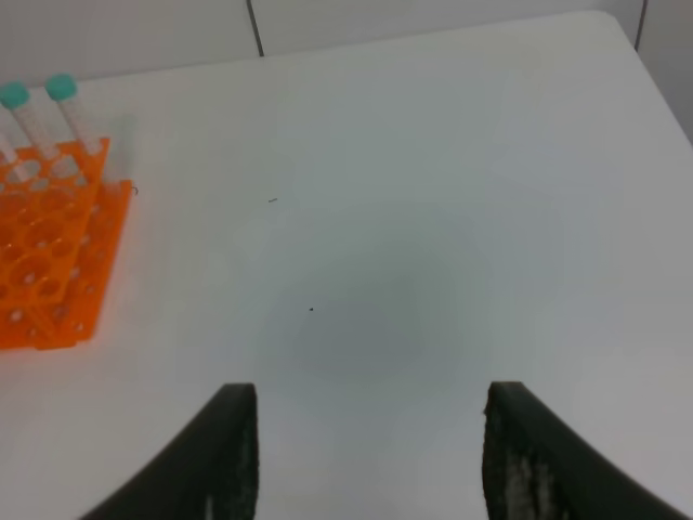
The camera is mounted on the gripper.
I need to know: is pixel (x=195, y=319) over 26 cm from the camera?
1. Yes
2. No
1. Yes
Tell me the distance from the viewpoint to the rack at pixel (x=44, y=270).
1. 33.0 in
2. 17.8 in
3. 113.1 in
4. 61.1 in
2. 17.8 in
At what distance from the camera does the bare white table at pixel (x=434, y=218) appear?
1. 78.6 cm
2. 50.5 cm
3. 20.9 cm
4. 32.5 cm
2. 50.5 cm
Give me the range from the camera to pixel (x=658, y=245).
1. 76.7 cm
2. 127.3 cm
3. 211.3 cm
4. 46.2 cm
4. 46.2 cm
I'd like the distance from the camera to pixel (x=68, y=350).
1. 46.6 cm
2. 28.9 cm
1. 46.6 cm
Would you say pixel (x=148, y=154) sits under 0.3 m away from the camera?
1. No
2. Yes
1. No
